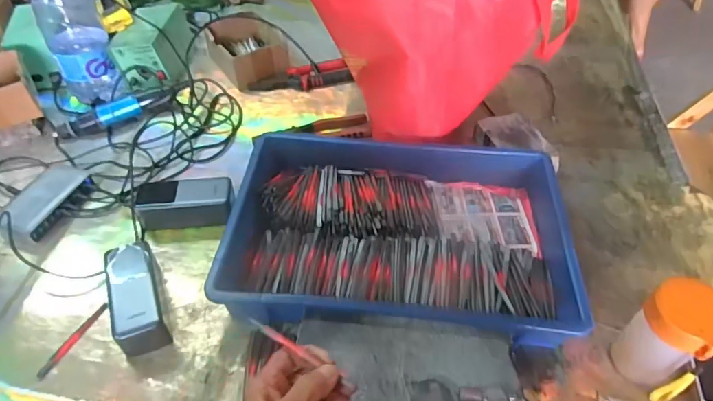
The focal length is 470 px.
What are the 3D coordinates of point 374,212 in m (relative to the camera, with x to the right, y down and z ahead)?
(0.024, 0.017, 0.650)

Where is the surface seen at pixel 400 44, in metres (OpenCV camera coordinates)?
(0.061, -0.216, 0.654)

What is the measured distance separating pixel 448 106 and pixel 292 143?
0.238 metres

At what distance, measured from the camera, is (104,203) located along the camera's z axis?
0.697 meters

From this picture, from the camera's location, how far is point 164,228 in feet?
2.197

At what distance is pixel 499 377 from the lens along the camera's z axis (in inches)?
18.99

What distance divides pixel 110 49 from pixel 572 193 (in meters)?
0.817

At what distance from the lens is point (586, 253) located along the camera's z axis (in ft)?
2.126

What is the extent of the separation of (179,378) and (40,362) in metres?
0.162

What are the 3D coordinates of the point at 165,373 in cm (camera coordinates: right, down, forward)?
(-21.7, 19.6, 53.2)

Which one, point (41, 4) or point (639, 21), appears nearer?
point (41, 4)

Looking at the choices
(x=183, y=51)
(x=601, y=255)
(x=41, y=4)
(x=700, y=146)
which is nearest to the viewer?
(x=601, y=255)

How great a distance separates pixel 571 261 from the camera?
0.556m

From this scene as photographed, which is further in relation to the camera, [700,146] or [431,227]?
[700,146]

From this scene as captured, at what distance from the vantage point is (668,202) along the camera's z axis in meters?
0.716

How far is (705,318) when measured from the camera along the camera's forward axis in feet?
1.459

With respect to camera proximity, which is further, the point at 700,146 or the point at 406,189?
the point at 700,146

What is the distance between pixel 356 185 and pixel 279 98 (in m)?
0.292

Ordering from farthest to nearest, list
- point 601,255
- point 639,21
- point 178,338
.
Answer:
1. point 639,21
2. point 601,255
3. point 178,338

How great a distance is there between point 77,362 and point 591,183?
744 millimetres

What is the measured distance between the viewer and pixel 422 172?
2.370ft

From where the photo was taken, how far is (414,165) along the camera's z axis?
2.356ft

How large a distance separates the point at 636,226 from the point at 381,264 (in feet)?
1.268
